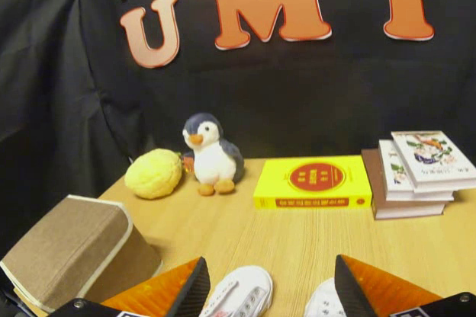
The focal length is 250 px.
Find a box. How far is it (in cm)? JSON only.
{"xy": [304, 182], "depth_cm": 58.7}
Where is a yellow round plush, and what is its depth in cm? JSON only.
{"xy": [152, 178], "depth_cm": 63.0}
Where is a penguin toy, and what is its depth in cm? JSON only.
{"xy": [220, 165], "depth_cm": 64.8}
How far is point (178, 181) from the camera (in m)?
0.709
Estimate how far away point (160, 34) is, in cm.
75.3
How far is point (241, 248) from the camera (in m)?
0.469
